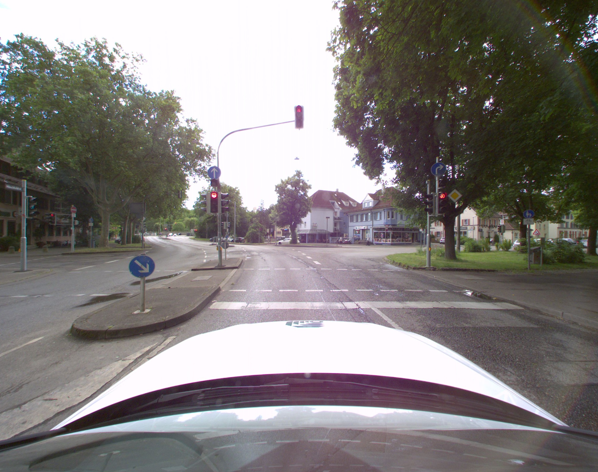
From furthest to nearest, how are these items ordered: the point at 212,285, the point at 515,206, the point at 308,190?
the point at 308,190 → the point at 515,206 → the point at 212,285

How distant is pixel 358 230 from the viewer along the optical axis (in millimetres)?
55750

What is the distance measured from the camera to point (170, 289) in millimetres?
5913

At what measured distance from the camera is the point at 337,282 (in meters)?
7.28

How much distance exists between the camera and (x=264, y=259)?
14.6 metres

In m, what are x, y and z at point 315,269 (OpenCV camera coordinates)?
(0.74, 1.46, 10.18)

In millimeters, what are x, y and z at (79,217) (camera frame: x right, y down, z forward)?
(-25942, -2181, 27429)

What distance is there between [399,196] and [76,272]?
17.1 m

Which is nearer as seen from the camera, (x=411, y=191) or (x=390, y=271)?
(x=390, y=271)

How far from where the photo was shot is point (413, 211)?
54.9 feet

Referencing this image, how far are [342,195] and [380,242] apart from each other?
24.1m

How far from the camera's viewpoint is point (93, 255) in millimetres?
18968

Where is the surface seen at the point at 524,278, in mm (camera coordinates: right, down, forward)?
(8493, 1571, 8585)

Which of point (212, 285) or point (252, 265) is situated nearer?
point (212, 285)

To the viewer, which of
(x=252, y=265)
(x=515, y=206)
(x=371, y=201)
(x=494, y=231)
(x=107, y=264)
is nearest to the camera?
(x=252, y=265)

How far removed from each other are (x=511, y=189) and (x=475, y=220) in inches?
1401

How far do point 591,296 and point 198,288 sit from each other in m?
10.0

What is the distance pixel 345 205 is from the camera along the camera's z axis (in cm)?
6182

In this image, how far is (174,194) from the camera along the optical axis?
32.6 m

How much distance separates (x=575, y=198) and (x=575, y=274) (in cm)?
864

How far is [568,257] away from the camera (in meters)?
14.1

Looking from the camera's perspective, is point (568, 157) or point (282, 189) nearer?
point (568, 157)

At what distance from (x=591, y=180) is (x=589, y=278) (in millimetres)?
8818
